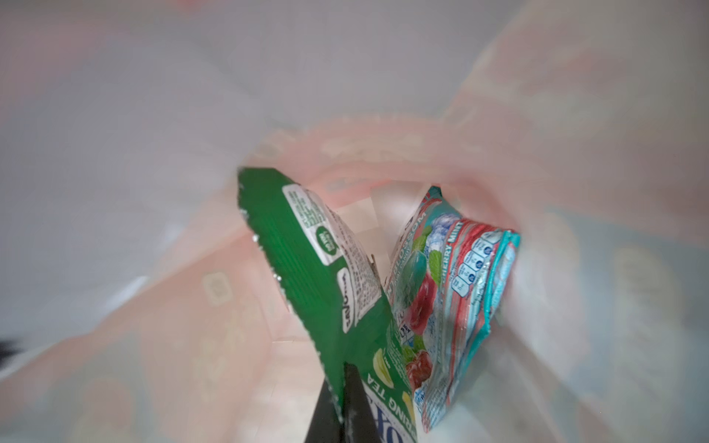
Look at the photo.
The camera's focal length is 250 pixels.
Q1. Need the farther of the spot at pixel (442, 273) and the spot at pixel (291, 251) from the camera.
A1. the spot at pixel (442, 273)

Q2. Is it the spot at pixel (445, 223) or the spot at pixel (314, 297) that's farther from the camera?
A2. the spot at pixel (445, 223)

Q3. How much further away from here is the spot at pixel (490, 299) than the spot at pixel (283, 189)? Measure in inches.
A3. 2.3 inches

